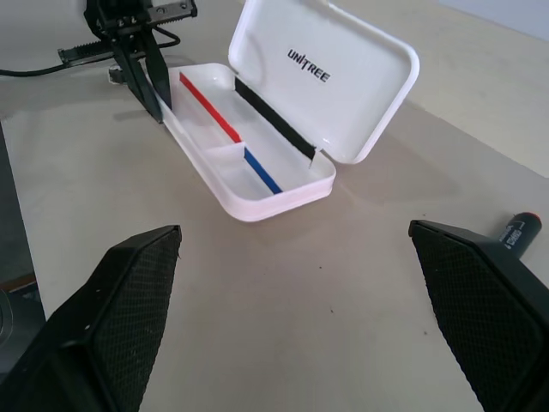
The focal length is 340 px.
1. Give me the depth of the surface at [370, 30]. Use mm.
About 262 millimetres.
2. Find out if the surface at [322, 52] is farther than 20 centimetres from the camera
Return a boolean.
True
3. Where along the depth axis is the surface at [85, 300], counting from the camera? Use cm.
About 6.1 centimetres.
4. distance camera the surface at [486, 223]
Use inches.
About 12.9 inches.
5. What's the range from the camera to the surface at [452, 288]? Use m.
About 0.080 metres.
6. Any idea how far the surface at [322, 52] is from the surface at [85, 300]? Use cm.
About 29.7 centimetres.
